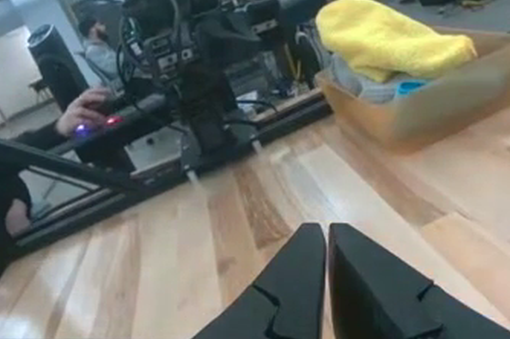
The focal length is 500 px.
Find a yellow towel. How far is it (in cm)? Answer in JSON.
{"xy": [388, 45], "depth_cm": 57.4}
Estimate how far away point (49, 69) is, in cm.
167.2
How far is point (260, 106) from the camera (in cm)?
84.9
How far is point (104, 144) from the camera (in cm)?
107.1
